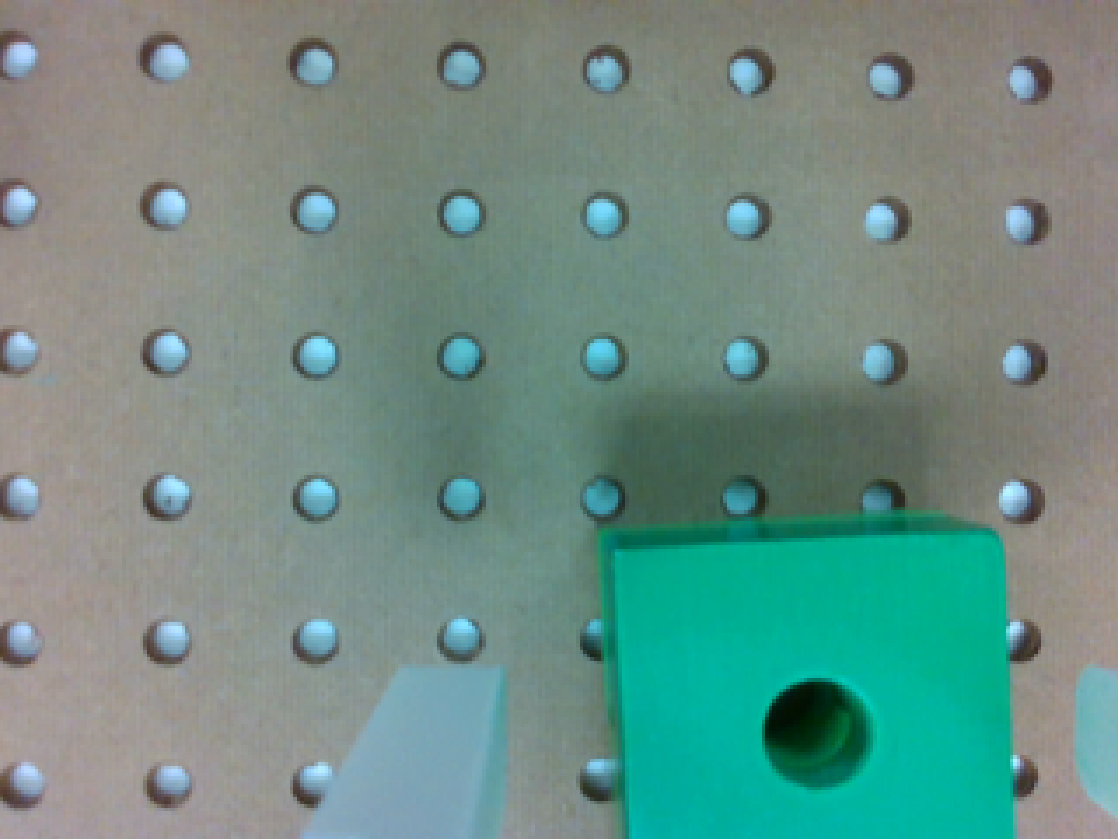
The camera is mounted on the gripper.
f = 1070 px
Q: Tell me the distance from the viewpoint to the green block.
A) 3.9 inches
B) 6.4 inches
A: B) 6.4 inches
